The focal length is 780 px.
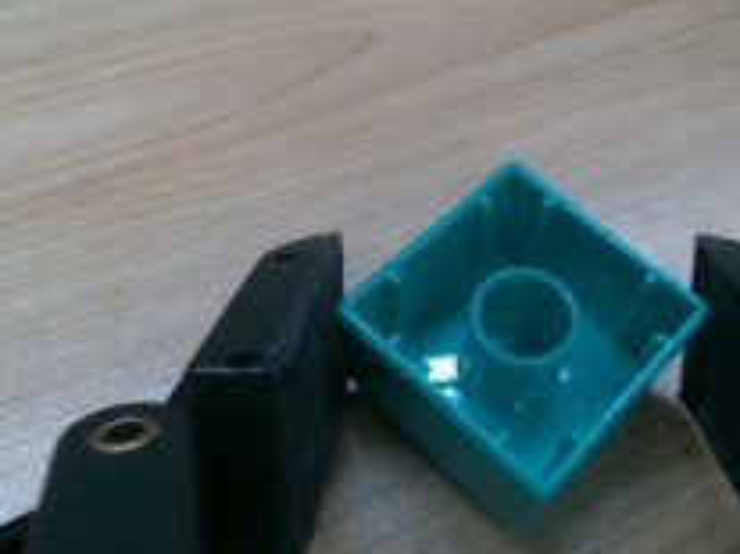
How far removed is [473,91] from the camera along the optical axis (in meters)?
0.136

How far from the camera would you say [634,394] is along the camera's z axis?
0.077 meters

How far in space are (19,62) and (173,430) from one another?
10.1 centimetres

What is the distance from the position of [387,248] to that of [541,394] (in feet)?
0.135

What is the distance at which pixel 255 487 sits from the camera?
0.071 meters

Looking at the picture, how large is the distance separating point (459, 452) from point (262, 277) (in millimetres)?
28

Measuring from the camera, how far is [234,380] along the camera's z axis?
6.8 cm

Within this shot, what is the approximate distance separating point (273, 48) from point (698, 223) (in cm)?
8.1

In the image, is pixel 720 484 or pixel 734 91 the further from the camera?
pixel 734 91

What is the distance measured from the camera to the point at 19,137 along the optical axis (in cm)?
13.2

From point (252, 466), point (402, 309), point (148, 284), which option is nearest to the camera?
point (252, 466)

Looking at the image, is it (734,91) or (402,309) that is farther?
(734,91)

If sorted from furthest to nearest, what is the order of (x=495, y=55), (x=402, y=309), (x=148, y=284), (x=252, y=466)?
(x=495, y=55), (x=148, y=284), (x=402, y=309), (x=252, y=466)

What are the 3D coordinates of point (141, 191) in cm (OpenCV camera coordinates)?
(-3.6, -1.4, 12.6)

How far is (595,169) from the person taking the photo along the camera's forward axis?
0.127 m

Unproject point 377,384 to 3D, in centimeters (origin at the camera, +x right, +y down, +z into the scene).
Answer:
(0.1, 1.2, 8.8)

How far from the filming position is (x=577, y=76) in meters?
0.138

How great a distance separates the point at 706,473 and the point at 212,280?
75 millimetres

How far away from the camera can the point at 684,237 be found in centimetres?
12.0

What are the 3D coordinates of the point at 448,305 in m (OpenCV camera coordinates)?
(0.010, 0.004, 0.099)

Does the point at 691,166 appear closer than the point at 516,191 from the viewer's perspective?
No

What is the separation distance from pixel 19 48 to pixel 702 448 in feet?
0.430

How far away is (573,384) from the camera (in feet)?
0.305
